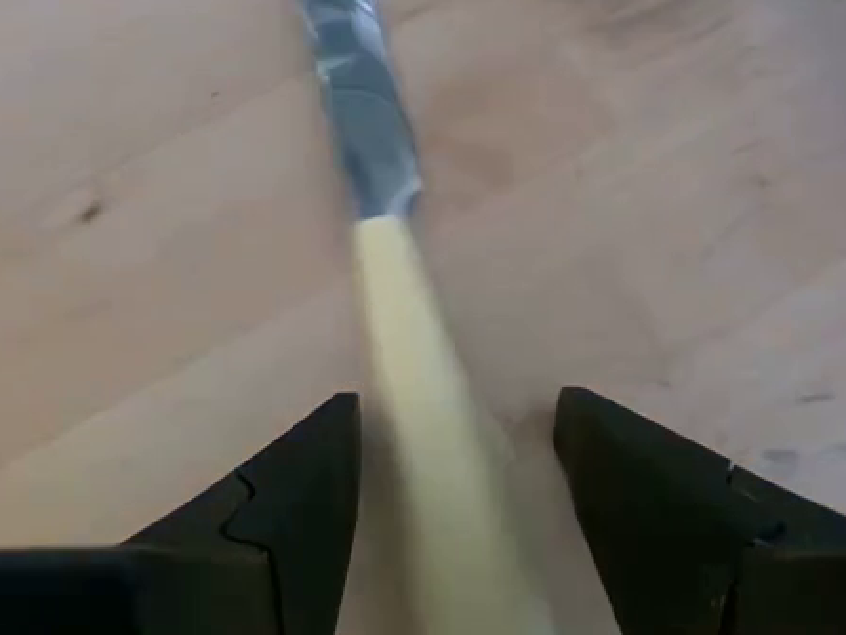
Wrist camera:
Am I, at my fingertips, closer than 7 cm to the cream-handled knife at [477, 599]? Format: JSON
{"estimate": true}
